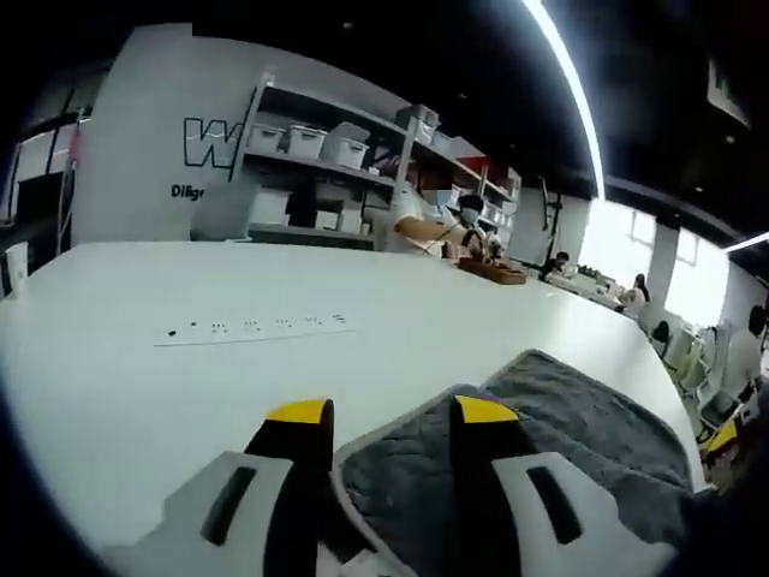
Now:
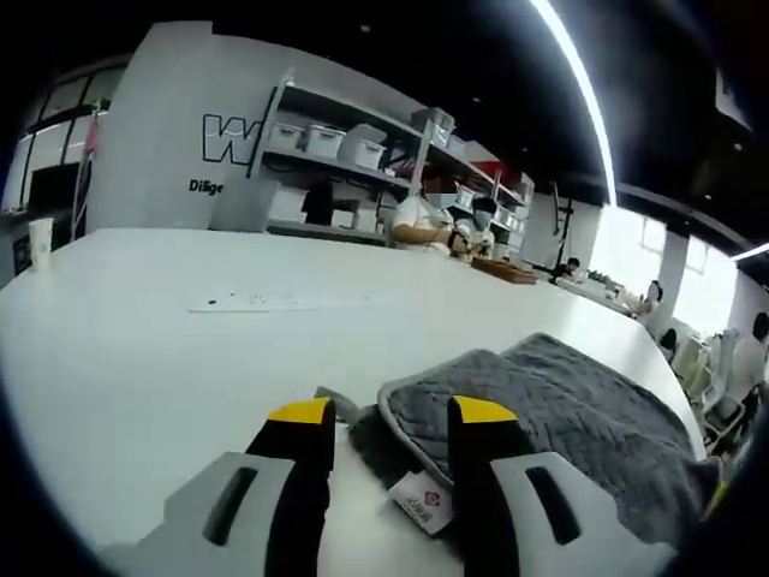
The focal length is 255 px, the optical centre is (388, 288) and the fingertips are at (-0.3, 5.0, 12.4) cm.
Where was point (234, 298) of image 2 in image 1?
[197, 328]
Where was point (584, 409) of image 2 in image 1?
[577, 450]
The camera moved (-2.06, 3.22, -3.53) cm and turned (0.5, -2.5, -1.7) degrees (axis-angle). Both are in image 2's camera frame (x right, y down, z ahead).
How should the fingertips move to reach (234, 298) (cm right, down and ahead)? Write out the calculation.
Match in image 1: (197, 328)
Lens distortion: too large to triangulate
Depth by eye ≈ 27.4 cm
Right of the camera ≈ -19.0 cm
Down from the camera ≈ 1.2 cm
From the fingertips = (right, down, depth) - fingertips = (-19.0, 1.2, 27.4) - (-0.3, 5.0, 12.4) = (-18.7, -3.8, 15.0) cm
Between the fingers? no
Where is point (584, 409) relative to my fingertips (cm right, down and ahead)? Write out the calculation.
Match in image 1: (577, 450)
Lens distortion: too large to triangulate
Depth by eye ≈ 16.5 cm
Right of the camera ≈ 18.4 cm
Down from the camera ≈ 11.3 cm
From the fingertips = (right, down, depth) - fingertips = (18.4, 11.3, 16.5) - (-0.3, 5.0, 12.4) = (18.7, 6.3, 4.1) cm
Between the fingers? no
